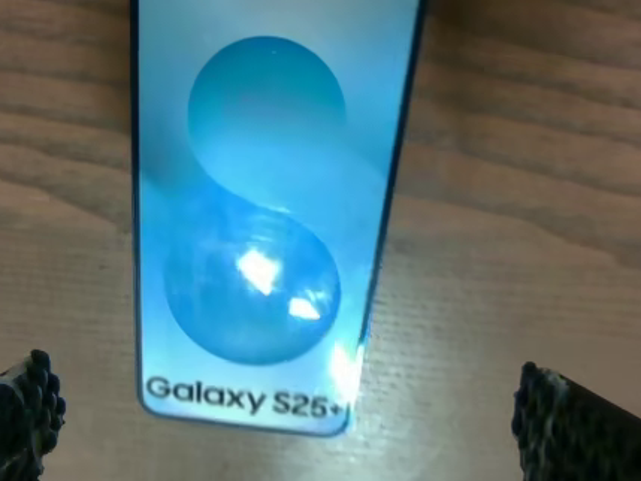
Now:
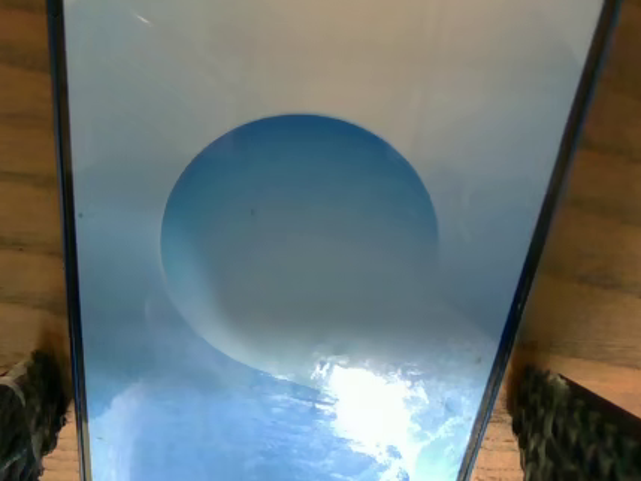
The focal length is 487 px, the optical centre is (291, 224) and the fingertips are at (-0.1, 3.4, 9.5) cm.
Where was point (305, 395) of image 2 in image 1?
[272, 218]
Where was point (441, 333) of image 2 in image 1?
[348, 174]
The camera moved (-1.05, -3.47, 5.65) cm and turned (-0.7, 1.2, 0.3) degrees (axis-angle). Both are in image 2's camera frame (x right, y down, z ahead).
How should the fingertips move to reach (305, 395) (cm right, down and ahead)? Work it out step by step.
In image 1: (272, 218)
Lens distortion: small
Corrected for the turn = (272, 218) rotated by (0.7, -1.2, -0.3) degrees = (262, 212)
Shift in y = 212 − 395 = -183 px
Pixels from centre = 212 − 224 = -12 px
Depth = (focal length × move down − pixels from centre × move ahead) ÷ shift = (487 × (-3.47) − (-12) × 5.65) ÷ (-183) = (-1689.89 − (-67.8)) ÷ (-183) = -1622.09 ÷ (-183) = 8.9 cm
Right of the camera = (x − centre x) × depth ÷ focal length = (305 − 291) × 8.9 ÷ 487 = 0.3 cm
Down from the camera = (y − centre y) × depth ÷ focal length = (395 − 224) × 8.9 ÷ 487 = 3.1 cm
Offset = (right, down, depth) − fingertips = (0.3, 3.1, 8.9) − (-0.1, 3.4, 9.5) = (0.4, -0.3, -0.6) cm
Between the fingers? yes
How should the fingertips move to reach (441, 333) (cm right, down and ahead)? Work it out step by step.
In image 1: (348, 174)
Lens distortion: small
Corrected for the turn = (348, 174) rotated by (0.7, -1.2, -0.3) degrees = (337, 168)
Shift in y = 168 − 333 = -165 px
Pixels from centre = 168 − 224 = -56 px
Depth = (focal length × move down − pixels from centre × move ahead) ÷ shift = (487 × (-3.47) − (-56) × 5.65) ÷ (-165) = (-1689.89 − (-316.4)) ÷ (-165) = -1373.49 ÷ (-165) = 8.3 cm
Right of the camera = (x − centre x) × depth ÷ focal length = (441 − 291) × 8.3 ÷ 487 = 2.6 cm
Down from the camera = (y − centre y) × depth ÷ focal length = (333 − 224) × 8.3 ÷ 487 = 1.9 cm
Offset = (right, down, depth) − fingertips = (2.6, 1.9, 8.3) − (-0.1, 3.4, 9.5) = (2.7, -1.5, -1.2) cm
Between the fingers? no
